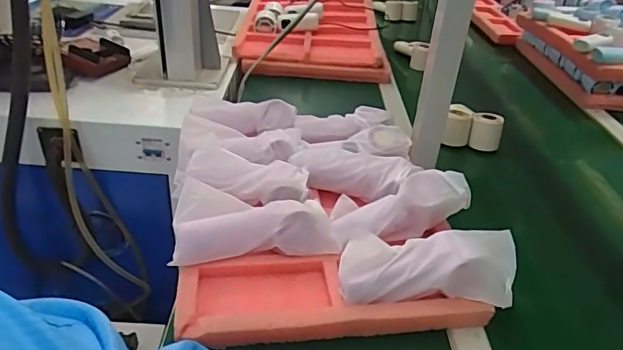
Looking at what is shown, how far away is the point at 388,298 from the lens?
50.7 cm

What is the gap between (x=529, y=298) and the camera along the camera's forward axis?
2.496ft

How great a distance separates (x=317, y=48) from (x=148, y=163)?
47.5cm

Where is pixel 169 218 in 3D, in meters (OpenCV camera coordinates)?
(-0.267, 0.083, 0.909)

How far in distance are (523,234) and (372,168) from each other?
0.309 meters

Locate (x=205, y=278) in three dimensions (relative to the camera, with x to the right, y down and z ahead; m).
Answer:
(-0.118, 0.115, 0.537)

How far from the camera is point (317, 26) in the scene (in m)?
1.156

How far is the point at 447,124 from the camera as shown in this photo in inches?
34.67

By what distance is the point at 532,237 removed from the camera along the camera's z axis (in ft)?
2.553

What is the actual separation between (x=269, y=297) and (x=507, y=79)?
1.093 m

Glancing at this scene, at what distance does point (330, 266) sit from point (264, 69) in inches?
25.15

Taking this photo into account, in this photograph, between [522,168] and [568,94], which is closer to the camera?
[522,168]

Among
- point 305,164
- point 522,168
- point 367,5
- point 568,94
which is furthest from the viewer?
point 367,5

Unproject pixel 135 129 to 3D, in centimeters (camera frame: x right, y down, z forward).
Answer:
(-30.4, -7.8, 83.4)

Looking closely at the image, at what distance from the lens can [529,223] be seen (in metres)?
0.780

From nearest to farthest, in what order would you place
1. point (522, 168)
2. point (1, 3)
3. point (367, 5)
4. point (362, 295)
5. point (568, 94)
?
1. point (362, 295)
2. point (522, 168)
3. point (1, 3)
4. point (568, 94)
5. point (367, 5)

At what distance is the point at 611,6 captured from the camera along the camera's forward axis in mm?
1210

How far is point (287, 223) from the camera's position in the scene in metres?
0.541

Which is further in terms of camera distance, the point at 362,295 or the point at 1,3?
the point at 1,3

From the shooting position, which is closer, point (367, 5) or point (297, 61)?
point (297, 61)

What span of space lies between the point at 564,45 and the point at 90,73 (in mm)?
1055

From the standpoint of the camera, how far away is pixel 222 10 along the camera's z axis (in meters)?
1.431

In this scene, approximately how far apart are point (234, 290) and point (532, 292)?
1.630 feet
